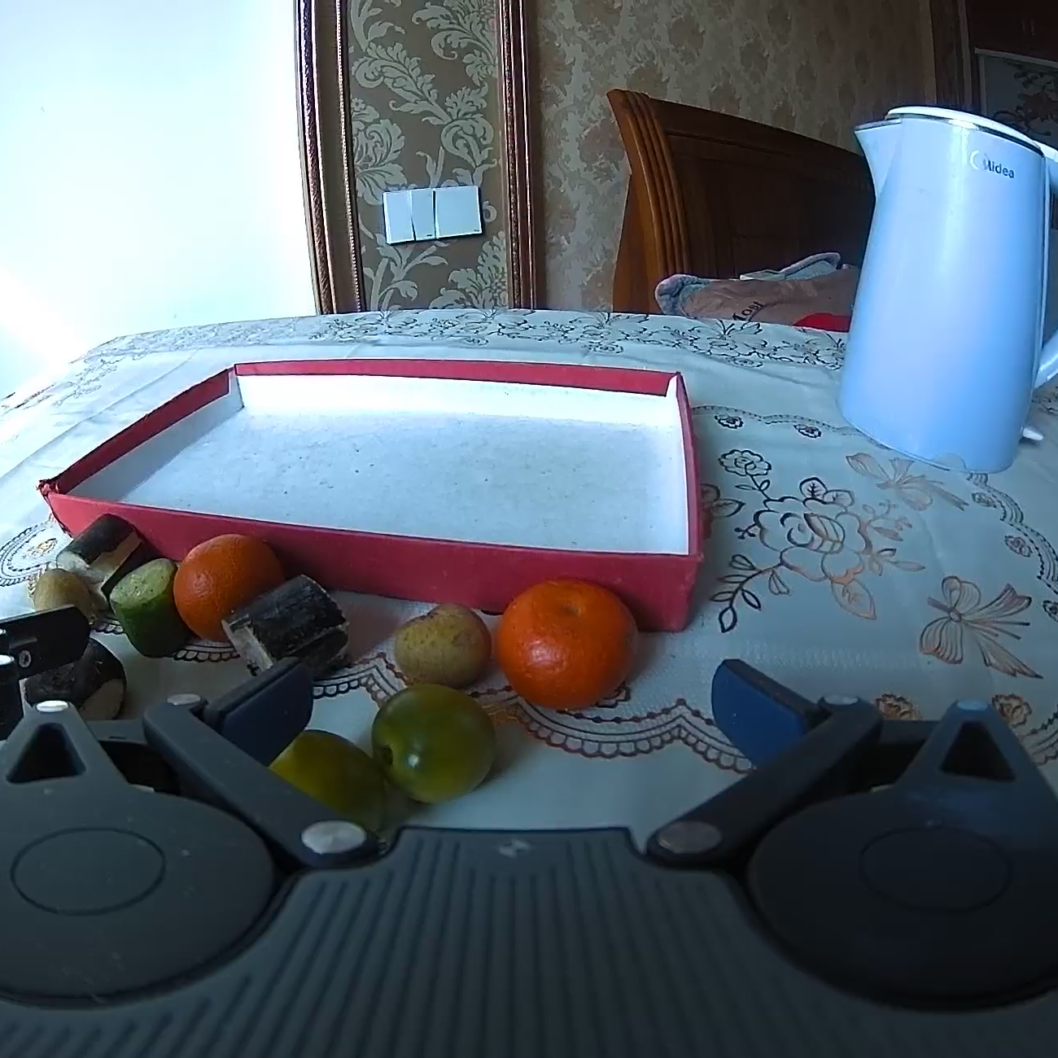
To drag the pale blue electric kettle away from the orange at x=563, y=640, should I pull it leftward in the picture?
=> no
From the camera's view, which of the two is not the leftmost: the pale blue electric kettle or the orange at x=563, y=640?
=> the pale blue electric kettle
To make the pale blue electric kettle as far from the camera as the orange at x=563, y=640, which way would the pale blue electric kettle need to move, toward the camera or away from the camera?
=> toward the camera
If the pale blue electric kettle and the orange at x=563, y=640 were slid sideways until both sat on one line of sight from the camera, which would be hidden behind the other, the pale blue electric kettle or the orange at x=563, y=640?
=> the pale blue electric kettle
